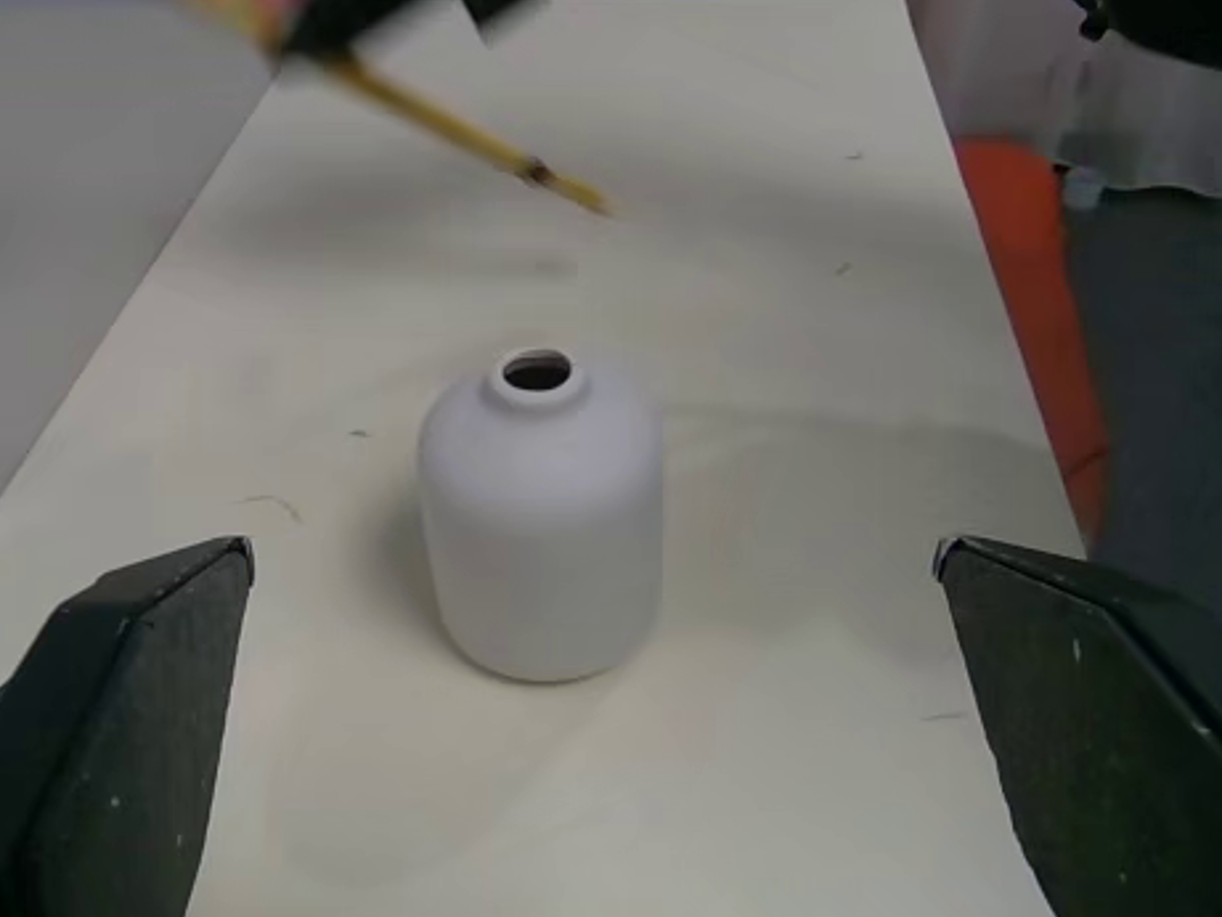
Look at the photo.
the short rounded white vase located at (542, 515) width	0.062 m
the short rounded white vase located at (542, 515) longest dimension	0.093 m
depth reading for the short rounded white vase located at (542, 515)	0.256 m
